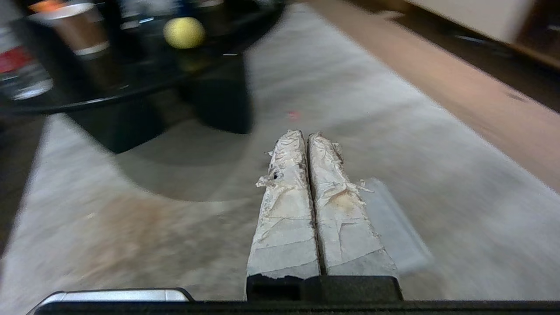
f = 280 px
> Is the surface at <239, 24> more remote from the camera than the surface at <88, 166>? Yes or no?
No
> Tell me how far into the scene the surface at <236, 184> sits, measured from the camera. [cm]
90.9 centimeters
> Distance of the surface at <31, 40> from the lens? [cm]
80.2 centimeters
> Is the gap between the camera and the surface at <309, 23> smaller than 370 centimeters? Yes or no?
Yes
